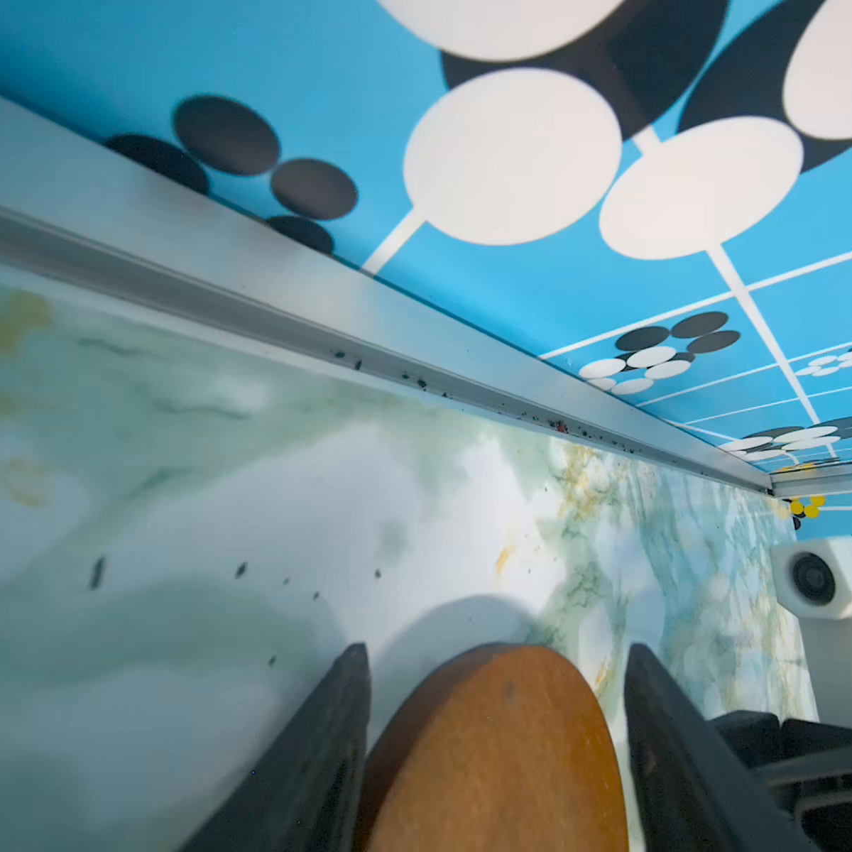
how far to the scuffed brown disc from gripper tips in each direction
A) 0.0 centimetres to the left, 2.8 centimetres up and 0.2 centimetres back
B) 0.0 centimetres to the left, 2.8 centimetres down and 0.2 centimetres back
B
